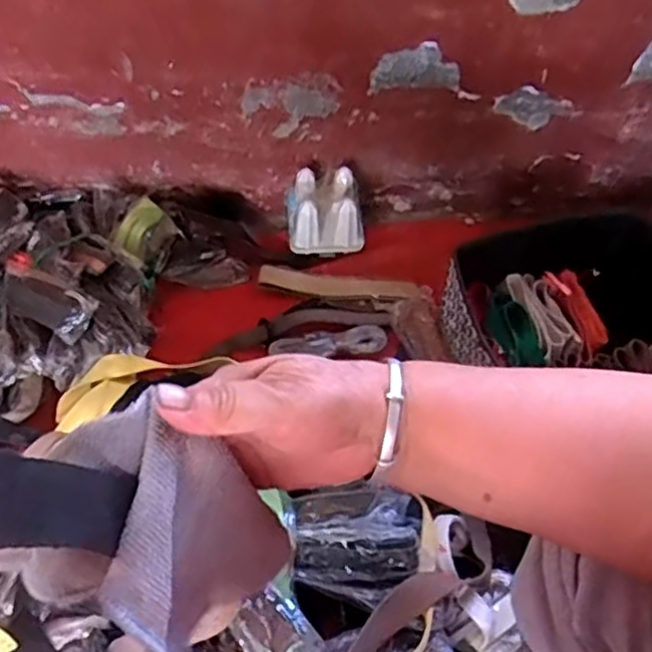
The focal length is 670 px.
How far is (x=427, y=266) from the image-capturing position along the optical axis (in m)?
1.16

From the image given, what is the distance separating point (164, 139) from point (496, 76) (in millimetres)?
529

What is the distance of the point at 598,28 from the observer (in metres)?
0.99

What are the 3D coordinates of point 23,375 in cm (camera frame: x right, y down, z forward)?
(-40.8, 6.7, 89.9)

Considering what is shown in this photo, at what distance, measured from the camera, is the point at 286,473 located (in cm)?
33.5

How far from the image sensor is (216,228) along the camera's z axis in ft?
3.61

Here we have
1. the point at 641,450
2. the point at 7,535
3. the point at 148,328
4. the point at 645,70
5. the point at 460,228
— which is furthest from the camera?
the point at 460,228

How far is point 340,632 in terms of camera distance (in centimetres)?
67.4

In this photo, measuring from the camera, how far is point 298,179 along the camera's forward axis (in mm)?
1077

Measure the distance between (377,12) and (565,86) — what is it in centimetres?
32.7

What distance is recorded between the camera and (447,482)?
325 mm

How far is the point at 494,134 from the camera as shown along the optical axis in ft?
3.62

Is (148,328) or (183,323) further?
(183,323)

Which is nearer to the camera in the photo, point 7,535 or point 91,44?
point 7,535

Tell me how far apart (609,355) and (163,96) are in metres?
0.75

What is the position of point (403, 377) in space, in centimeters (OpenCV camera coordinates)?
(3.8, 2.5, 32.8)

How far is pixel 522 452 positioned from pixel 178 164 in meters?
0.91

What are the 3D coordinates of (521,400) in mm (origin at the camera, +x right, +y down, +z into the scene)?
(94, 36, 319)

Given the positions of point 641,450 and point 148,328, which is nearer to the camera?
point 641,450

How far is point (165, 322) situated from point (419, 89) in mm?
535

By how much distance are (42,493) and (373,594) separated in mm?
488

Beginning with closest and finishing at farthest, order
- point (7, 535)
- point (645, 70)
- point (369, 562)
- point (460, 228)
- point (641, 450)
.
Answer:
point (7, 535), point (641, 450), point (369, 562), point (645, 70), point (460, 228)

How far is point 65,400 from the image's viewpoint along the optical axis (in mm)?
864
